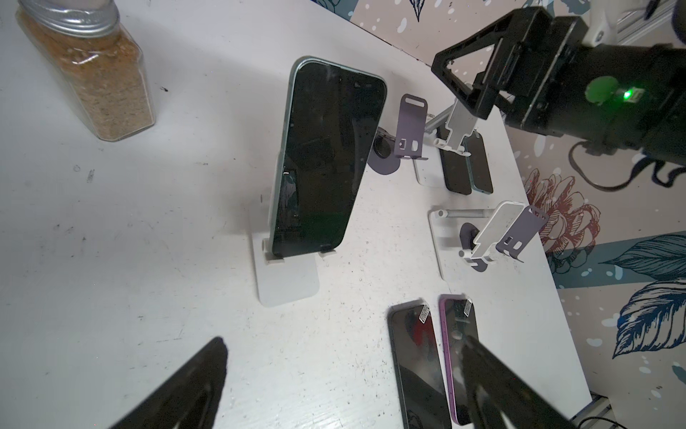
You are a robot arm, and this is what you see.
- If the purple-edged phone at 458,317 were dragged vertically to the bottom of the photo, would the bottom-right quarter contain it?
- yes
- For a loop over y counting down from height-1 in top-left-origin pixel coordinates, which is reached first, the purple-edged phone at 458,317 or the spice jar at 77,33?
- the purple-edged phone
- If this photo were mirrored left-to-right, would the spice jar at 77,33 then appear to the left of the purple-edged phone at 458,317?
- no
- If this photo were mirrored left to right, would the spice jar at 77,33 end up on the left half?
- no
